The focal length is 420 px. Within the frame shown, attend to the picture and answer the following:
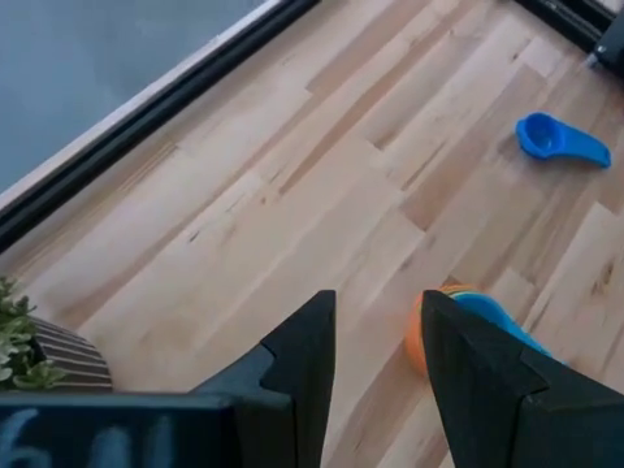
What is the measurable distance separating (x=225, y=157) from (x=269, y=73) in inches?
4.62

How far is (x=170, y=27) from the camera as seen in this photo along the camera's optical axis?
1523mm

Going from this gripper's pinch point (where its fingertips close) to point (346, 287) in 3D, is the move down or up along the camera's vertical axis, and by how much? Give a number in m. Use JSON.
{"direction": "down", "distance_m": 0.032}

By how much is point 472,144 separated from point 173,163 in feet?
1.071

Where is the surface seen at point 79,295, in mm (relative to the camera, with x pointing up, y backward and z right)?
(-53, -375, -198)

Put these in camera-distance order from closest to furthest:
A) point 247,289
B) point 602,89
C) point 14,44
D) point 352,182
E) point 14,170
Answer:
point 247,289, point 352,182, point 602,89, point 14,170, point 14,44

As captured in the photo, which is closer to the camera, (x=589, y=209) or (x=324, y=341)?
(x=324, y=341)

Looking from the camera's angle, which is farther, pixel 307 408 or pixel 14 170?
pixel 14 170

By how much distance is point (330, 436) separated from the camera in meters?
0.355

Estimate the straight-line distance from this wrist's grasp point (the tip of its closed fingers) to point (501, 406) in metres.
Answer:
0.048

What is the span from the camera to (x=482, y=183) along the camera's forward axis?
457 mm

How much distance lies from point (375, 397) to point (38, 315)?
0.964ft

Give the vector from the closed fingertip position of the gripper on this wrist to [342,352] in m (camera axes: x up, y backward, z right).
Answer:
(-0.088, -0.271, 0.009)

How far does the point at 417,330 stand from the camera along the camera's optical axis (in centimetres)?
35.6

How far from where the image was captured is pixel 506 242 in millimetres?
435

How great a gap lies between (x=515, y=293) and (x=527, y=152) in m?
0.169

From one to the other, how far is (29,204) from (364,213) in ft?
0.997

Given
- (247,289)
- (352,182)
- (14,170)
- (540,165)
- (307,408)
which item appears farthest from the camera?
(14,170)

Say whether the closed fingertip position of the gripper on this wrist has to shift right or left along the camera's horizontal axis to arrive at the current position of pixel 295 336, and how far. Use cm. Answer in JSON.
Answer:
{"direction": "left", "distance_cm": 2.2}

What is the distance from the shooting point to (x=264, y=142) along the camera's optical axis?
445 millimetres

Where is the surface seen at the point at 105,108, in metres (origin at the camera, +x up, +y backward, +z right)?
(0.398, -1.385, -0.649)

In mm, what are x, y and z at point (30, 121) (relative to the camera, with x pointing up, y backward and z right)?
(343, -1349, -856)

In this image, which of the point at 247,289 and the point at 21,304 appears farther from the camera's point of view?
the point at 247,289

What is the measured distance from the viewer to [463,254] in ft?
1.393

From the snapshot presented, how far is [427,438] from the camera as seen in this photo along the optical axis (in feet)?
1.183

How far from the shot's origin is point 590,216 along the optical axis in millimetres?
457

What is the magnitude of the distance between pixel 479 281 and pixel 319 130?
231 mm
